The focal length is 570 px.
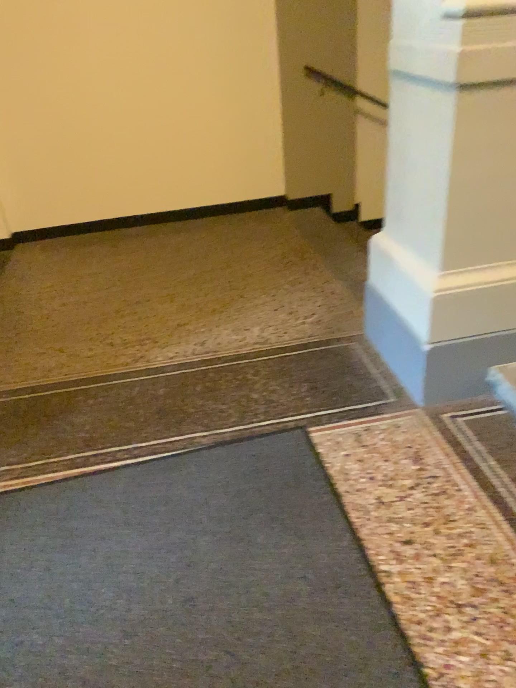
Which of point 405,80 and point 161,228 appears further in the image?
point 161,228

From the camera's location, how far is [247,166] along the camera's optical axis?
4508 millimetres

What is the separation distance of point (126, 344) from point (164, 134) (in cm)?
203

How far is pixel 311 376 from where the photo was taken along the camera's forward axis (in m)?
2.54

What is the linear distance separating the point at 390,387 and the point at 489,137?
41.0 inches

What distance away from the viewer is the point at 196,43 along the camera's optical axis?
4.01m

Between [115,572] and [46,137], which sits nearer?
[115,572]

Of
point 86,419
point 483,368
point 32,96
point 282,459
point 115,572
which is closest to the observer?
point 115,572

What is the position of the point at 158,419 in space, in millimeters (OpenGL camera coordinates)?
(-406, -342, -2363)

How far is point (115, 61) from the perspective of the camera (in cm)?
397

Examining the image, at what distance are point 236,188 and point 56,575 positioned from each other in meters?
3.45

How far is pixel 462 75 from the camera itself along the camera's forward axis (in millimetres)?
1762

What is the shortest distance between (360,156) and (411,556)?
358cm

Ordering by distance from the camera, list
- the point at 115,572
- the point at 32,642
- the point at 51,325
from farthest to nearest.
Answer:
the point at 51,325 > the point at 115,572 > the point at 32,642

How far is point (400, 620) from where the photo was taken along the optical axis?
4.95ft

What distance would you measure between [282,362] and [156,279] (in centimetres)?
133

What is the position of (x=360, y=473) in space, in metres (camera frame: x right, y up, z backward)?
(0.36, -0.47, -1.99)

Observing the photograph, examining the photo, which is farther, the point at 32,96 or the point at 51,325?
the point at 32,96

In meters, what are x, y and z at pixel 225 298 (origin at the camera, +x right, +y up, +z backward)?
(-0.18, 0.22, -3.30)

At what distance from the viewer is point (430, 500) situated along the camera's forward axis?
1.86 m

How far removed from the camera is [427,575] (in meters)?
1.62

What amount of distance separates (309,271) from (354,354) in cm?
100

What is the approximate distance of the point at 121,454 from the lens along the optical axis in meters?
2.19
